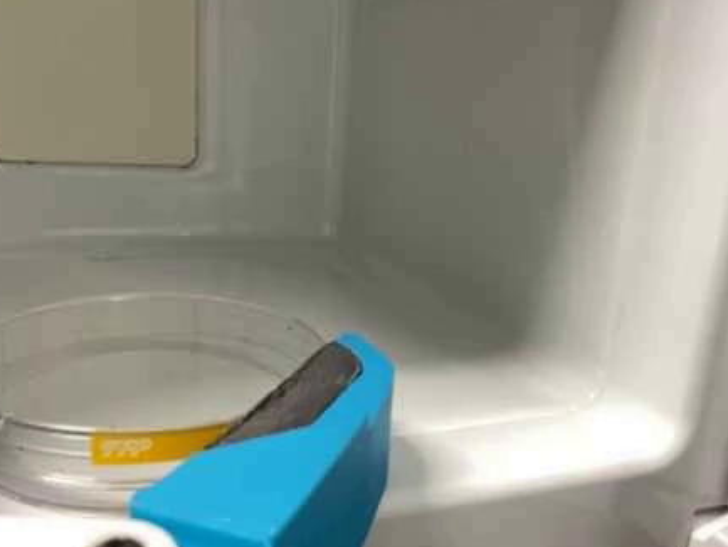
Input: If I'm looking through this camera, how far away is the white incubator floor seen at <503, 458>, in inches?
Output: 7.5 in.
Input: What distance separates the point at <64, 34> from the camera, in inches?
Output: 13.9 in.
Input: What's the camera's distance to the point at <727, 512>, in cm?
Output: 20.7 cm.
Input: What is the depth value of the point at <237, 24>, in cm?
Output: 37.4 cm.
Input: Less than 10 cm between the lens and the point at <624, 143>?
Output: No.
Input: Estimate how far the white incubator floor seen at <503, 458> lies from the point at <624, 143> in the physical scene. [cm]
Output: 9.4 cm.
